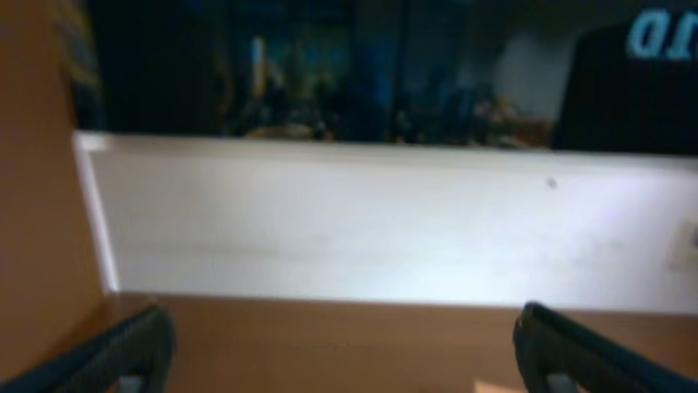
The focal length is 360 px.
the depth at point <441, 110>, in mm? 812
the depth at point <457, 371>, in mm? 691
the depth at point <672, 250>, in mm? 858
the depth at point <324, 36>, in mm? 765
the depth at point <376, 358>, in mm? 714
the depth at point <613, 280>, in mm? 884
